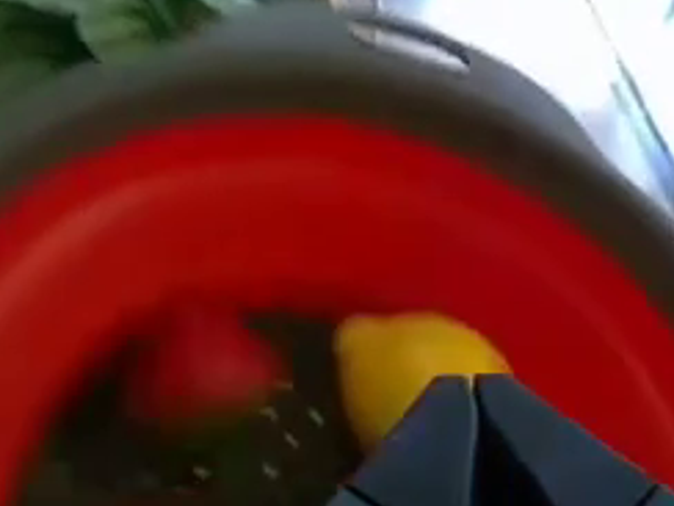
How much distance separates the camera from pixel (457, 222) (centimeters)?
23.0cm

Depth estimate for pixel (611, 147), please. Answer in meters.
2.086m

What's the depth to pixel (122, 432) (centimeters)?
19.7cm

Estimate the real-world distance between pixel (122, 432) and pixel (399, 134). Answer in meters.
0.098m

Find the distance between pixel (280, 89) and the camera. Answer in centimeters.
21.3cm

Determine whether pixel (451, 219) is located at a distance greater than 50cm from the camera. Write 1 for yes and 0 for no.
0

